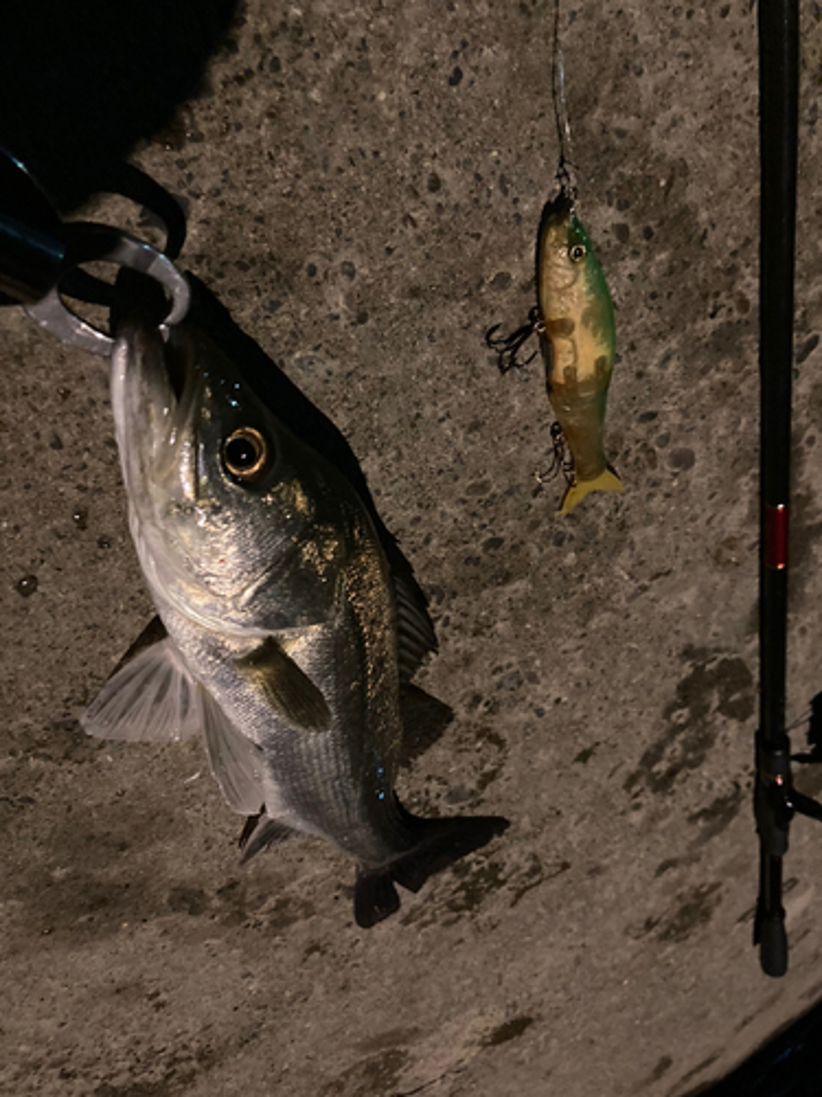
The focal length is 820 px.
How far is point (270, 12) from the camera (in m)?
0.334
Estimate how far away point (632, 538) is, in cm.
45.5
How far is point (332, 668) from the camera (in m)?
0.343
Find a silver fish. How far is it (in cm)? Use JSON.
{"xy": [268, 621], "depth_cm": 32.9}
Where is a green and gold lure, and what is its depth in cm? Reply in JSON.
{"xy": [575, 345], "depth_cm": 38.4}
